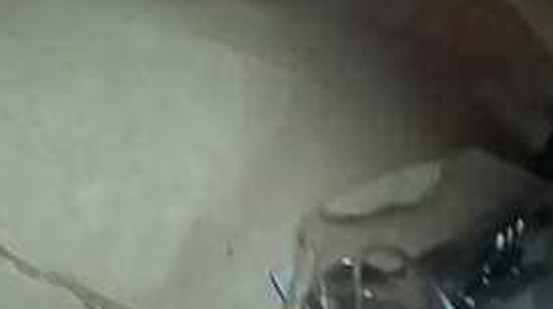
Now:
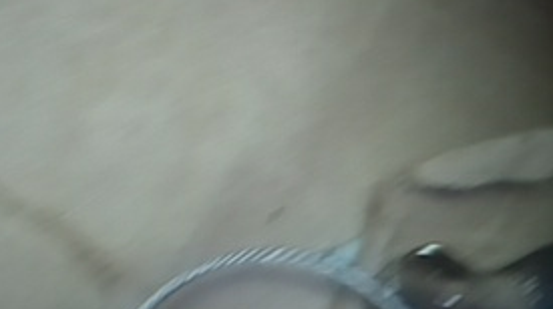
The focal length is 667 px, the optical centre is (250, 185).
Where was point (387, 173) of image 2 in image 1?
[306, 211]
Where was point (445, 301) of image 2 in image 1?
[361, 297]
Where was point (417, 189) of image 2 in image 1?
[330, 220]
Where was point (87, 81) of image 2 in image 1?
[78, 171]
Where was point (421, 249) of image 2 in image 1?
[339, 262]
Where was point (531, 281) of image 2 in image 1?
[423, 275]
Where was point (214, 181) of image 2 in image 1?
[181, 233]
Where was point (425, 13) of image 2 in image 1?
[318, 92]
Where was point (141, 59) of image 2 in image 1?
[116, 150]
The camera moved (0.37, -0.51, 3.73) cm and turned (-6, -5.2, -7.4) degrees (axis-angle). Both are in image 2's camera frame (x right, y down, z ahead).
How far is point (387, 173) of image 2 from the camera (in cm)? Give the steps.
Same point in image 1: (306, 211)
Lens distortion: small
With the camera's turn undone = (306, 211) rotated by (6, 5.2, 7.4) degrees = (368, 152)
Parallax in y = 152 - 173 = -21 px
Pixels from centre = 152 - 185 = -33 px
Depth = (focal length × move down - pixels from centre × move ahead) / parallax = (667 × (-0.51) - (-33) × 3.73) / (-21) = (-340.17 - (-123.09)) / (-21) = -217.08 / (-21) = 10.3 cm
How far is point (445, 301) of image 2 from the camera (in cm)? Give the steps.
Same point in image 1: (361, 297)
Lens distortion: small
With the camera's turn undone = (361, 297) rotated by (6, 5.2, 7.4) degrees = (411, 245)
Parallax in y = 245 - 301 = -56 px
Pixels from centre = 245 - 185 = 60 px
Depth = (focal length × move down - pixels from centre × move ahead) / parallax = (667 × (-0.51) - 60 × 3.73) / (-56) = (-340.17 - 223.8) / (-56) = -563.97 / (-56) = 10.1 cm
